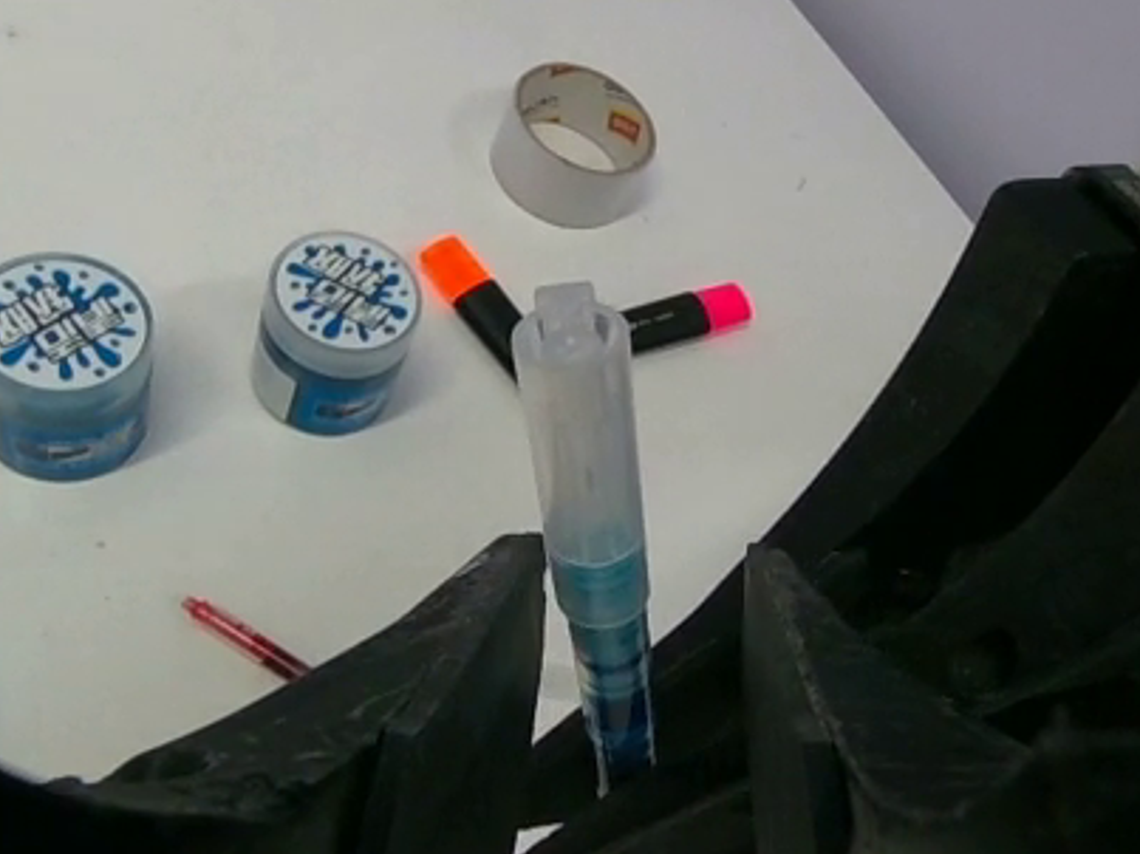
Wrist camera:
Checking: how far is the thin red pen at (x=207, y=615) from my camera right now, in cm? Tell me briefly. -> 44.2 centimetres from the camera.
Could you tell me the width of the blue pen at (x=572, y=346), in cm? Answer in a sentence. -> I'd put it at 1.1 centimetres.
